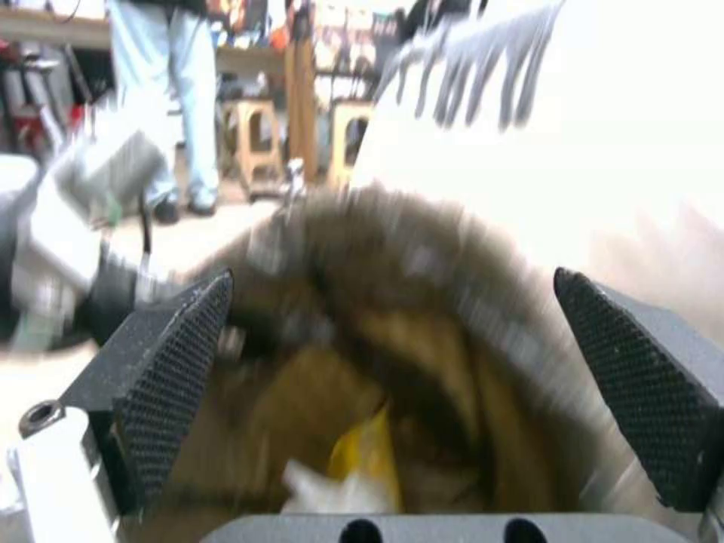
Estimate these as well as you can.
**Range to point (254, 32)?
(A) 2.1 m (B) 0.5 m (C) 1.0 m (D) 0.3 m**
(A)

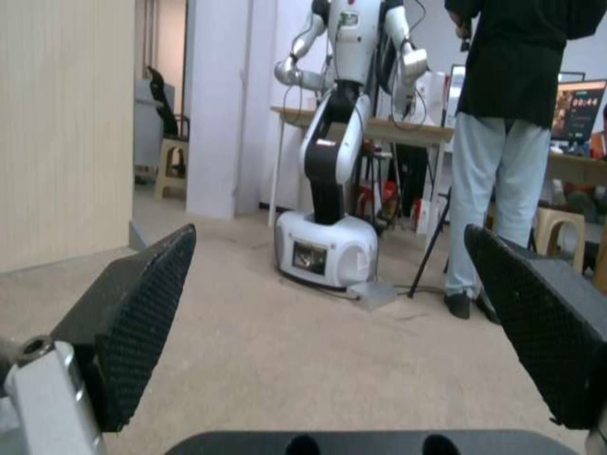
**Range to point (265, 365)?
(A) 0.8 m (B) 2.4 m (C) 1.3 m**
(A)

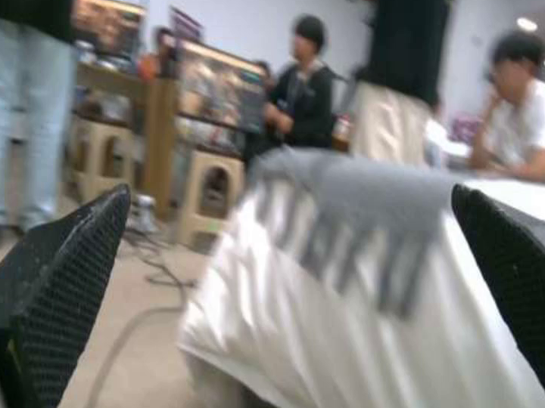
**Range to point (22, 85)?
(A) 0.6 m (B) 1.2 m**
(B)

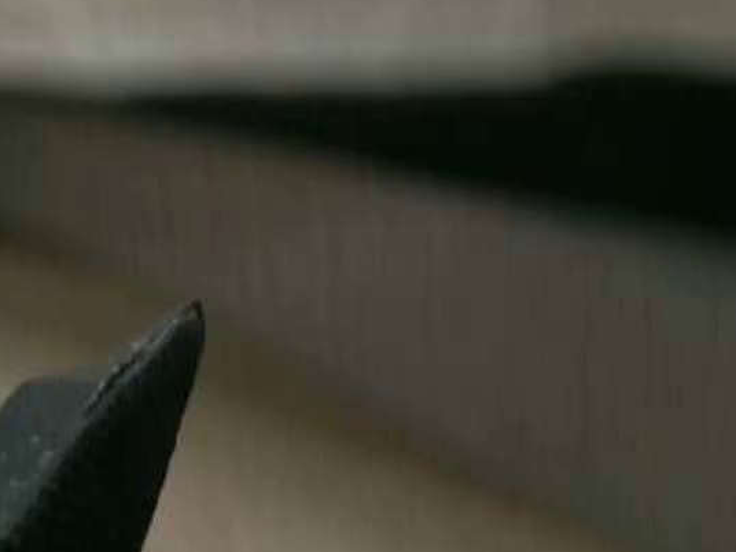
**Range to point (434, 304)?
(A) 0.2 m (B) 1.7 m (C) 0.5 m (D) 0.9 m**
(C)

